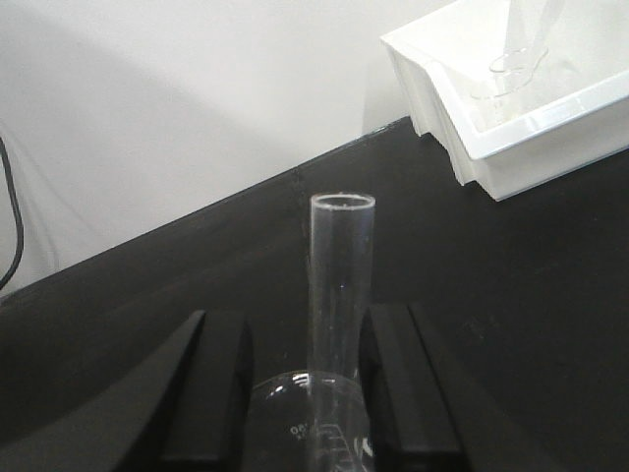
Operator: What's the range from the camera to the spot at (606,71)? Answer in metres. Tell me briefly.
Robot: The range from the camera to the spot at (606,71) is 0.380 meters.
Operator: Work out how far the spot at (449,62) is from the camera's viewpoint. Answer in metres. Tell me briefly.
Robot: From where the picture was taken, the spot at (449,62) is about 0.528 meters away.
Operator: What's the depth of the spot at (295,340) in this frame? Answer in metres. Tell me briefly.
Robot: In camera coordinates, the spot at (295,340) has a depth of 0.350 meters.
Operator: So how far away from us is the spot at (608,153) in this picture? Answer in metres. Tell me briefly.
Robot: The range from the camera to the spot at (608,153) is 0.368 meters.
